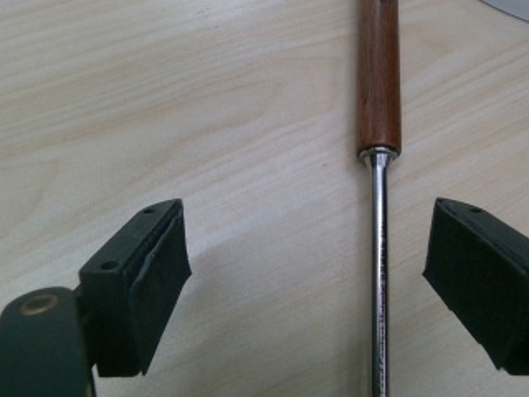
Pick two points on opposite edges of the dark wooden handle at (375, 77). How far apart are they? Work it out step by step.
Actual span ≈ 1.7 cm
Opposite edges: (357, 77), (399, 77)
Apparent span = 399 − 357 = 42 px
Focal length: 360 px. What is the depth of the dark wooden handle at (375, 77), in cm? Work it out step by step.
Distance = focal length × actual span ÷ apparent span = 360 × 1.7 ÷ 42 = 14.6 cm
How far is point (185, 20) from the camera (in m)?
0.16
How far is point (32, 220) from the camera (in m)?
0.13
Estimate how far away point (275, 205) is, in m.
0.14
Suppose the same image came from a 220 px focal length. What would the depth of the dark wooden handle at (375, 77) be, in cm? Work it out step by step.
Distance = focal length × actual span ÷ apparent span = 220 × 1.7 ÷ 42 = 8.9 cm
